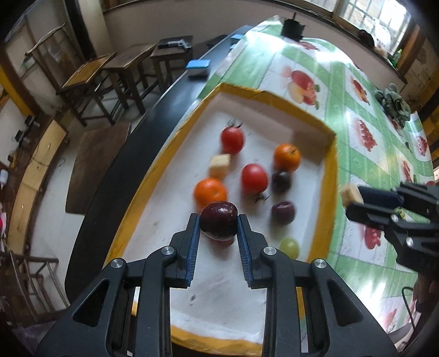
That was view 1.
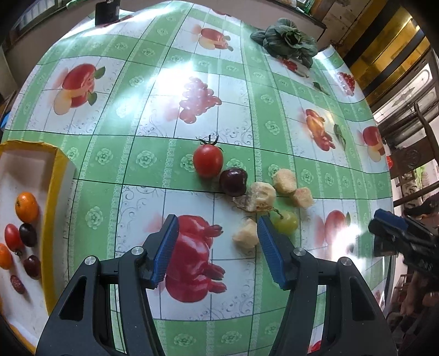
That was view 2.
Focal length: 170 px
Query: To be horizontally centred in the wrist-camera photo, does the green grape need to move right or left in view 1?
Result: left
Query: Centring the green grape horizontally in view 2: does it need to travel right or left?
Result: left
